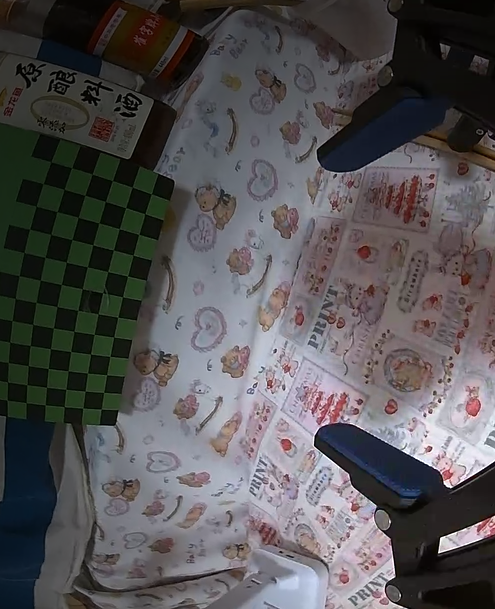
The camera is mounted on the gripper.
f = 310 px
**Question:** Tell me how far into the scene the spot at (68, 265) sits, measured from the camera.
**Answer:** about 150mm

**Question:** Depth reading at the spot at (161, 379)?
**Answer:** about 226mm

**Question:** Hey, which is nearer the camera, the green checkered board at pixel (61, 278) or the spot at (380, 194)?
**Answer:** the green checkered board at pixel (61, 278)

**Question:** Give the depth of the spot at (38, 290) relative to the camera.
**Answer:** about 142mm

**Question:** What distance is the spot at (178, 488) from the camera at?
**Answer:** about 262mm

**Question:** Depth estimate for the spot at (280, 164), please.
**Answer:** about 249mm

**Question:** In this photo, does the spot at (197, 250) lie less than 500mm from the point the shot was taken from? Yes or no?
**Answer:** yes

